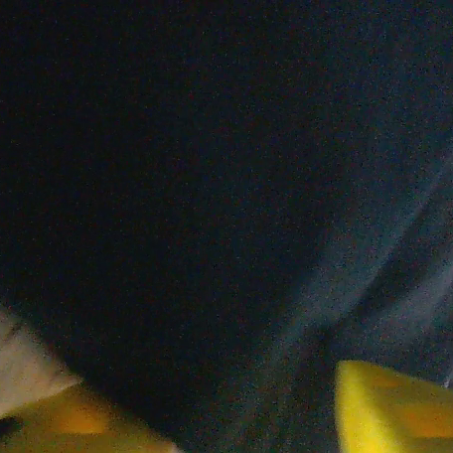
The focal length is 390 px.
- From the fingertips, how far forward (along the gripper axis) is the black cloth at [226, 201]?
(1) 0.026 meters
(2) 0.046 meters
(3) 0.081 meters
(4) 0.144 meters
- (1) 0.026 meters
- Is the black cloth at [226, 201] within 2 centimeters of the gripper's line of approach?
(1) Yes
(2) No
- (2) No
